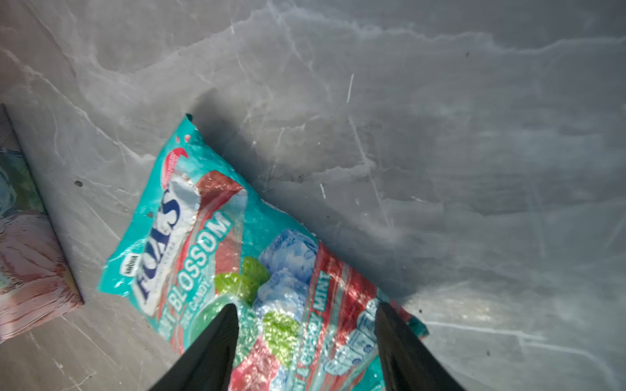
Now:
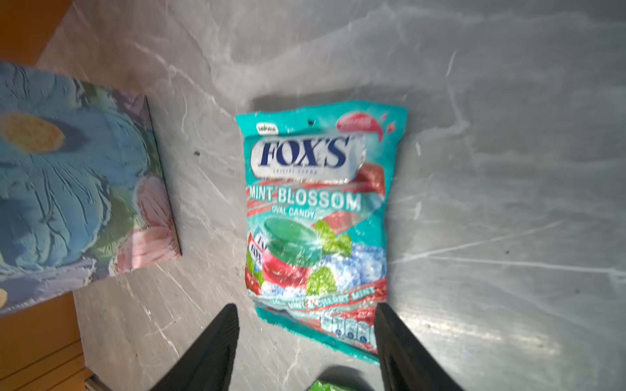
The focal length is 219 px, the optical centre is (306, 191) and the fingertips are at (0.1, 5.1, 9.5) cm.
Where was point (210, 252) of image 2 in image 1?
[115, 301]
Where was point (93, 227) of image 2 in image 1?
out of view
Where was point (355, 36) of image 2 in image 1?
[240, 43]
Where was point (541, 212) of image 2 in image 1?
[451, 270]
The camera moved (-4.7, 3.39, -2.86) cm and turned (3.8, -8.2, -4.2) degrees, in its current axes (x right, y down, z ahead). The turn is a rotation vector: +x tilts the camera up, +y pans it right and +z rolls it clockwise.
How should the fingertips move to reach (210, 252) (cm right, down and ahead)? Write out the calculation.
Match in image 1: (115, 301)
Lens distortion: small
Without the rotation = (115, 301) rotated by (-3.8, 8.2, 4.2) degrees = (152, 294)
Parallax in x = 152 - 210 = -58 px
Pixels from centre = 152 - 306 = -154 px
Depth = (focal length * move right - pixels from centre * move ahead) / parallax = (219 * (-4.7) - (-154) * (-2.86)) / (-58) = (-1029.3 - 440.44) / (-58) = -1469.74 / (-58) = 25.3 cm
Right of the camera ~ -11.1 cm
Down from the camera ~ 6.6 cm
Offset = (right, down, depth) - fingertips = (-11.1, 6.6, 25.3) - (0.1, 5.1, 9.5) = (-11.2, 1.5, 15.8) cm
Would the fingertips close on that exact spot? no
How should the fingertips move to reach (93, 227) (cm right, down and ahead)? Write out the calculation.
Match in image 1: out of view, so can't triangulate
Depth by eye ~ 20.5 cm
Right of the camera ~ -19.9 cm
Down from the camera ~ 3.2 cm
Offset = (right, down, depth) - fingertips = (-19.9, 3.2, 20.5) - (0.1, 5.1, 9.5) = (-20.0, -1.9, 11.0) cm
Would the fingertips close on that exact spot? no
